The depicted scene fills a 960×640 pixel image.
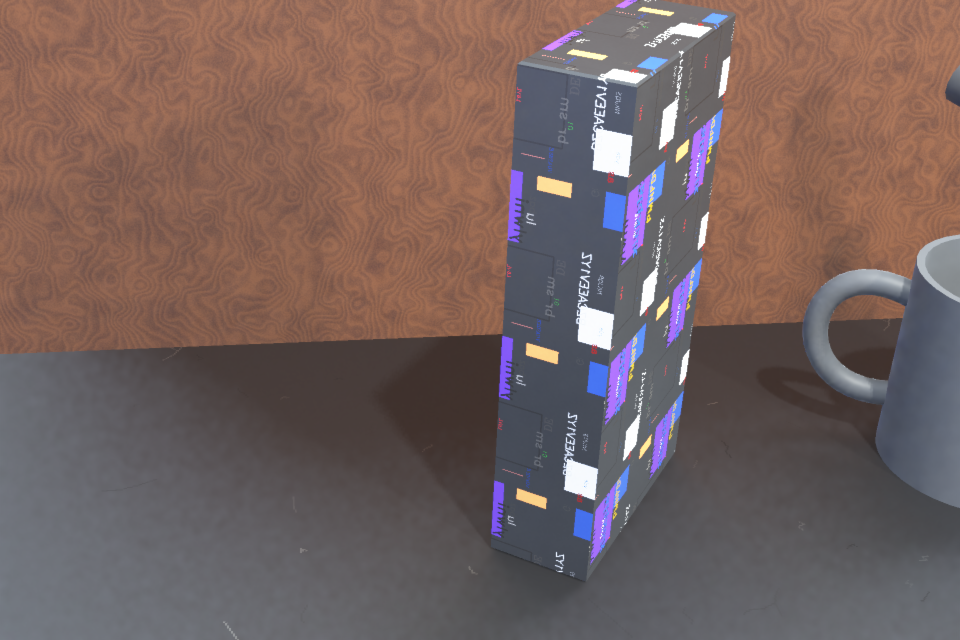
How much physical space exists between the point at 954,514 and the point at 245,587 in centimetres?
26.1

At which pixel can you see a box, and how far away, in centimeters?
(603,271), 37.1 centimeters

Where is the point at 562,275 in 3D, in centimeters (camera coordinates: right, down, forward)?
(2.5, -1.3, 37.8)

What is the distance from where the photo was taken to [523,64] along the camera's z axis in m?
0.355

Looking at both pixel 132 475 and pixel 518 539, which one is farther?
pixel 132 475

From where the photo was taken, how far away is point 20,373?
528 mm

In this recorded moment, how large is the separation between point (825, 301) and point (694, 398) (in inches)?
2.85

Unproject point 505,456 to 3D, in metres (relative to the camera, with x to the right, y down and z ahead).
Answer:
(0.009, 0.046, 0.419)

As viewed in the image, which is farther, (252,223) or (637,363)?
(252,223)

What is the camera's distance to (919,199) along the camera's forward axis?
0.684 m

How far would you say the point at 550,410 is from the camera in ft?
1.319

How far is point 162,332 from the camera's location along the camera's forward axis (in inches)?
25.78

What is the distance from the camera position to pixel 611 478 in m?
0.421

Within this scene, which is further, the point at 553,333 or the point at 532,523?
the point at 532,523

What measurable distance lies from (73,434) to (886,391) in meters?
0.321

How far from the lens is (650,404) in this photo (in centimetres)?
44.2

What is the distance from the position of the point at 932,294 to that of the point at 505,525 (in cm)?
17.6

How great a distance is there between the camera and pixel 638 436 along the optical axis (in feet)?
1.438
